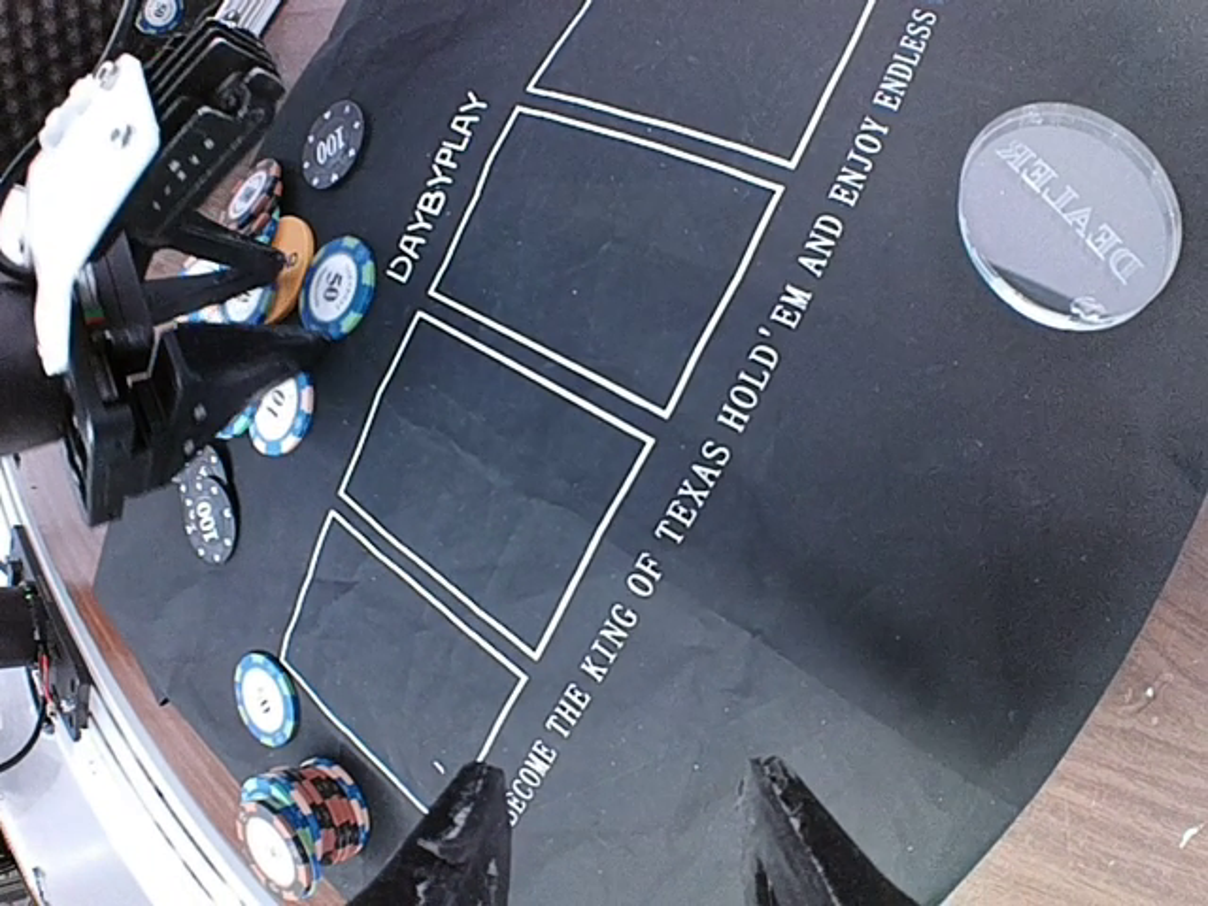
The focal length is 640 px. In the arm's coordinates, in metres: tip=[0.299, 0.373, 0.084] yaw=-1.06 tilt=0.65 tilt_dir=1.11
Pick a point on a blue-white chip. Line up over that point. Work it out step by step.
Blue-white chip: pixel (342, 282)
Going straight down, the gripper lands at: (725, 693)
Offset right in the picture: about -0.134 m
Offset up in the picture: about 0.133 m
Picture right, in the arm's axes = (cos(yaw), sin(yaw)) = (cos(-1.06), sin(-1.06)) = (0.489, -0.872)
Picture up, in the arm's axes = (-sin(yaw), cos(yaw)) = (0.872, 0.489)
Move = offset right * picture right + offset up * picture up = -0.134 * (0.489, -0.872) + 0.133 * (0.872, 0.489) = (0.050, 0.182) m
Target = tip + move = (0.299, 0.373) + (0.050, 0.182) = (0.349, 0.555) m
Distance to move = sqrt(0.050^2 + 0.182^2) = 0.189 m
Lined up already (within 0.02 m)? 0.189 >= 0.02, so no
